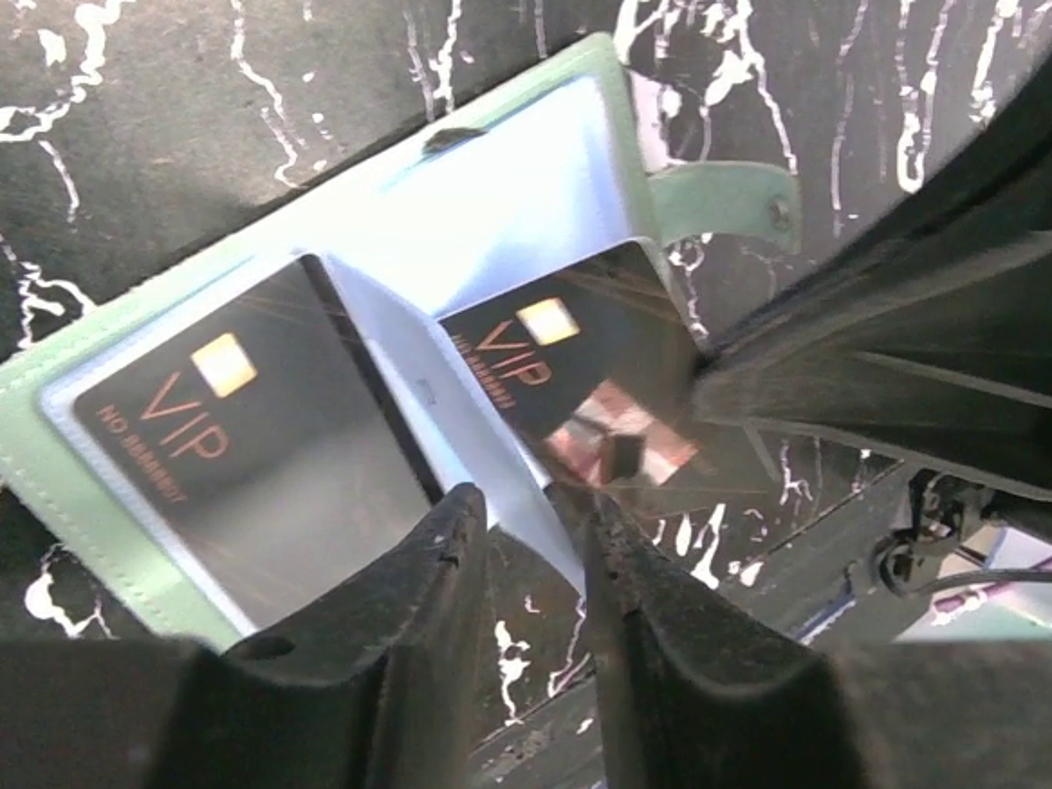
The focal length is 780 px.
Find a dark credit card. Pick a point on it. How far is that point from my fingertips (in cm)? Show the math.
Where the fingertips would meet: at (531, 498), depth: about 14.9 cm
Dark credit card: at (246, 423), depth: about 15.9 cm
Ahead = object depth - fingertip depth = 15.9 - 14.9 = 1.0 cm
Right of the fingertips: about -5.8 cm
Down from the fingertips: about -1.4 cm
Distance = sqrt(ahead^2 + right^2 + down^2) = sqrt(1.0^2 + (-5.8)^2 + (-1.4)^2) = 6.0 cm
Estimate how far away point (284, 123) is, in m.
0.15
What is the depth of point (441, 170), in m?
0.17
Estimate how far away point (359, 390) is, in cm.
17.3
